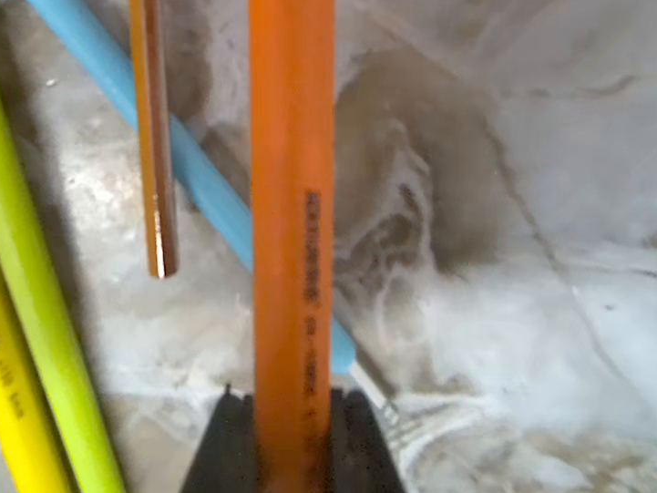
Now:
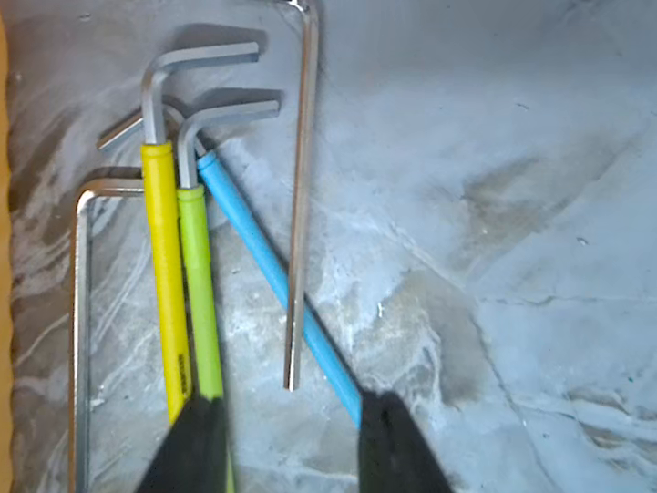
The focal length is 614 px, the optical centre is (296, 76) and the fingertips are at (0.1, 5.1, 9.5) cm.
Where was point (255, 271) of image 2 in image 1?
[84, 78]
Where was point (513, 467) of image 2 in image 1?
[555, 358]
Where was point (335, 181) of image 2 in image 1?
out of view
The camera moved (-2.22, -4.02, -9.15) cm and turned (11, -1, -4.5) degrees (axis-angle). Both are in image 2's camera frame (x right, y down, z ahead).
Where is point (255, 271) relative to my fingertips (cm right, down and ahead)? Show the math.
Match in image 1: (84, 78)
Lens distortion: small
Corrected for the turn = (84, 78) rotated by (-11, 1, 4.5) degrees = (88, 180)
Disparity in x = 88 - 255 = -167 px
Pixels from centre = 88 - 296 = -208 px
Depth = (focal length * move right - pixels from centre * move ahead) / disparity = (614 * (-2.22) - (-208) * (-9.15)) / (-167) = (-1363.08 - 1903.2) / (-167) = -3266.28 / (-167) = 19.6 cm
Right of the camera ~ -1.3 cm
Down from the camera ~ 5.8 cm
From the fingertips = (right, down, depth) - fingertips = (-1.3, 5.8, 19.6) - (0.1, 5.1, 9.5) = (-1.4, 0.7, 10.1) cm
Between the fingers? no
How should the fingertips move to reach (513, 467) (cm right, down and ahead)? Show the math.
Match in image 1: (555, 358)
Lens distortion: small, but non-square pixels can throw off triangulation
Depth by eye ~ 20.1 cm
Right of the camera ~ 7.1 cm
Down from the camera ~ 12.0 cm
From the fingertips = (right, down, depth) - fingertips = (7.1, 12.0, 20.1) - (0.1, 5.1, 9.5) = (7.0, 6.9, 10.6) cm
Between the fingers? no
